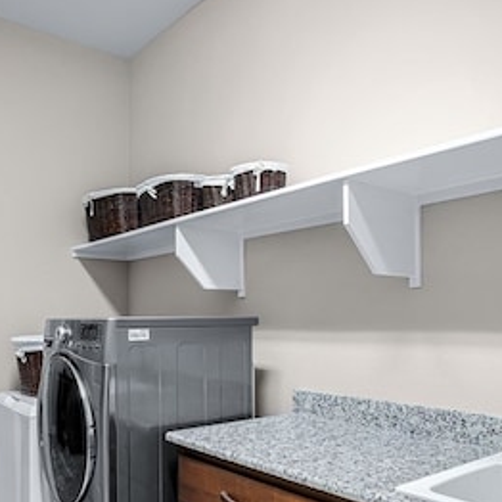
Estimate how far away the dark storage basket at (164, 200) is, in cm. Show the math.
Edges: (137, 199), (198, 199)
Physical size ~ 25.4 cm
Apparent size = 198 - 137 = 61 px
Focal length ~ 560 px
Depth = focal length * physical size / apparent size = 560 * 25.4 / 61 = 233.2 cm
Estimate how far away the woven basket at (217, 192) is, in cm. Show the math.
Edges: (196, 198), (233, 198)
Physical size ~ 14.0 cm
Apparent size = 233 - 196 = 37 px
Depth = focal length * physical size / apparent size = 560 * 14.0 / 37 = 211.9 cm
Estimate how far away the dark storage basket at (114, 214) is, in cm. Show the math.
Edges: (84, 214), (138, 214)
Physical size ~ 25.5 cm
Apparent size = 138 - 84 = 54 px
Depth = focal length * physical size / apparent size = 560 * 25.5 / 54 = 264.4 cm
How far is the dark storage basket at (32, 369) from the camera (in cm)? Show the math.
Edges: (38, 336), (32, 395)
Physical size ~ 26.8 cm
Apparent size = sqrt((38 - 32)**2 + (395 - 336)**2) = 59 px
Depth = focal length * physical size / apparent size = 560 * 26.8 / 59 = 254.4 cm
